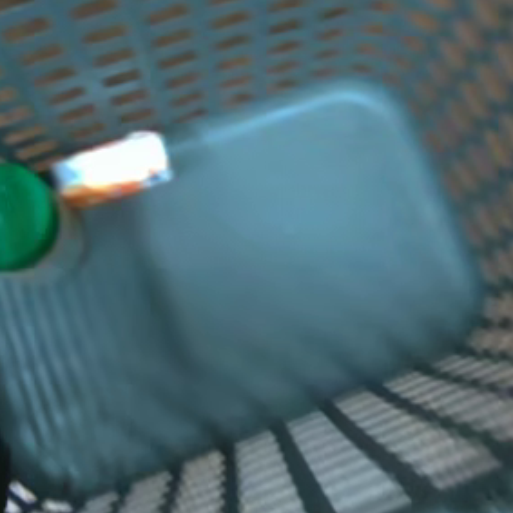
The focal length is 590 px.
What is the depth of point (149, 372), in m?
0.42
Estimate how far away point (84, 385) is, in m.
0.42
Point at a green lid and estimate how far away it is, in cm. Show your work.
Location: (2, 203)
Edges: (0, 164), (0, 269)
Apparent size = 269 - 164 = 105 px
True size: about 6.5 cm
Depth = focal length * true size / apparent size = 590 * 6.5 / 105 = 36.5 cm
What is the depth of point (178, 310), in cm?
43.1
